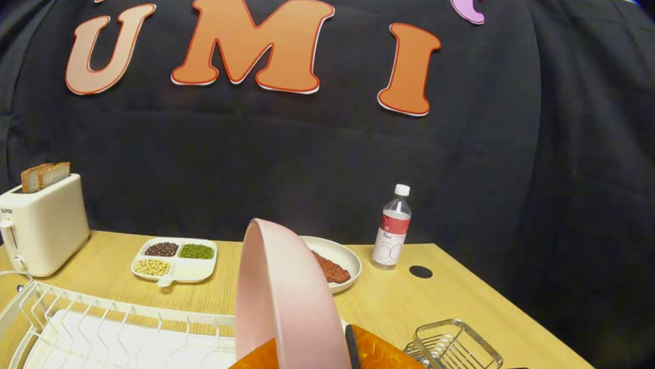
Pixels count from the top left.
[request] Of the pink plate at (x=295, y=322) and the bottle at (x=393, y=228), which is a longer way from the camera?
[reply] The bottle lies farther out.
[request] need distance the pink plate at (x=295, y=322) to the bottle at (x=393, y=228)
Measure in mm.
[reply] Close to 476 mm.
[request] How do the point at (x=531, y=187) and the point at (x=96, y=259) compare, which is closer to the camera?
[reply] Should be the point at (x=96, y=259).
